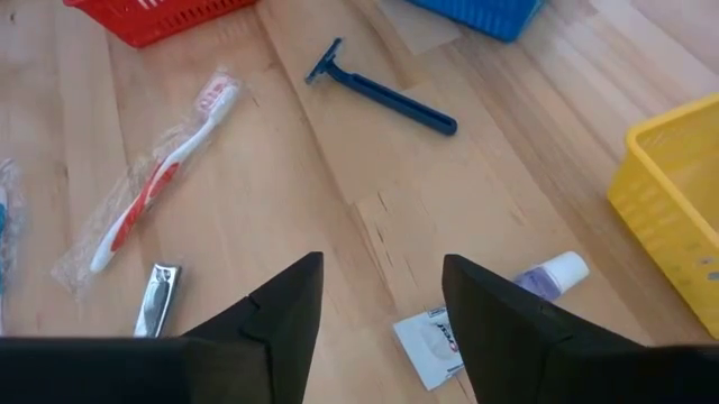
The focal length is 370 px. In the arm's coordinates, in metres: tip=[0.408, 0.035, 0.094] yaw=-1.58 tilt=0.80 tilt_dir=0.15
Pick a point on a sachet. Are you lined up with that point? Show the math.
Sachet: pixel (427, 343)
Where the gripper would land if lowered vertically: (406, 311)
Gap right in the image ≈ 0.011 m
Gap up in the image ≈ -0.018 m
Image right, in the arm's axes = (cos(yaw), sin(yaw)) = (cos(-1.58), sin(-1.58)) = (-0.009, -1.000)
Image up, in the arm's axes = (-sin(yaw), cos(yaw)) = (1.000, -0.009)
Move = gap right * image right + gap up * image up = 0.011 * (-0.009, -1.000) + (-0.018) * (1.000, -0.009) = (-0.018, -0.011) m
Goal = tip + move = (0.408, 0.035) + (-0.018, -0.011) = (0.390, 0.024) m
Length of the move = sqrt((-0.018)^2 + (-0.011)^2) = 0.021 m
Lined up (within 0.02 m)? 0.021 >= 0.02, so no
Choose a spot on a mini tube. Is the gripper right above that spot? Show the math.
Mini tube: pixel (539, 275)
Where the gripper would land if lowered vertically: (406, 311)
Gap right in the image ≈ 0.068 m
Gap up in the image ≈ 0.014 m
Image right, in the arm's axes = (cos(yaw), sin(yaw)) = (cos(-1.58), sin(-1.58)) = (-0.009, -1.000)
Image up, in the arm's axes = (-sin(yaw), cos(yaw)) = (1.000, -0.009)
Move = gap right * image right + gap up * image up = 0.068 * (-0.009, -1.000) + 0.014 * (1.000, -0.009) = (0.013, -0.068) m
Goal = tip + move = (0.408, 0.035) + (0.013, -0.068) = (0.421, -0.033) m
Length of the move = sqrt(0.013^2 + (-0.068)^2) = 0.069 m
Lined up (within 0.02 m)? 0.069 >= 0.02, so no
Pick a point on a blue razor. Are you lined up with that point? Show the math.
Blue razor: pixel (382, 95)
Where the gripper would land if lowered vertically: (406, 311)
Gap right in the image ≈ -0.008 m
Gap up in the image ≈ 0.144 m
Image right, in the arm's axes = (cos(yaw), sin(yaw)) = (cos(-1.58), sin(-1.58)) = (-0.009, -1.000)
Image up, in the arm's axes = (-sin(yaw), cos(yaw)) = (1.000, -0.009)
Move = gap right * image right + gap up * image up = -0.008 * (-0.009, -1.000) + 0.144 * (1.000, -0.009) = (0.144, 0.007) m
Goal = tip + move = (0.408, 0.035) + (0.144, 0.007) = (0.552, 0.042) m
Length of the move = sqrt(0.144^2 + 0.007^2) = 0.144 m
Lined up (within 0.02 m)? 0.144 >= 0.02, so no
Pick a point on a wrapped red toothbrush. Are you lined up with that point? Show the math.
Wrapped red toothbrush: pixel (163, 178)
Where the gripper would land if lowered vertically: (406, 311)
Gap right in the image ≈ -0.162 m
Gap up in the image ≈ 0.090 m
Image right, in the arm's axes = (cos(yaw), sin(yaw)) = (cos(-1.58), sin(-1.58)) = (-0.009, -1.000)
Image up, in the arm's axes = (-sin(yaw), cos(yaw)) = (1.000, -0.009)
Move = gap right * image right + gap up * image up = -0.162 * (-0.009, -1.000) + 0.090 * (1.000, -0.009) = (0.091, 0.161) m
Goal = tip + move = (0.408, 0.035) + (0.091, 0.161) = (0.499, 0.196) m
Length of the move = sqrt(0.091^2 + 0.161^2) = 0.185 m
Lined up (within 0.02 m)? 0.185 >= 0.02, so no
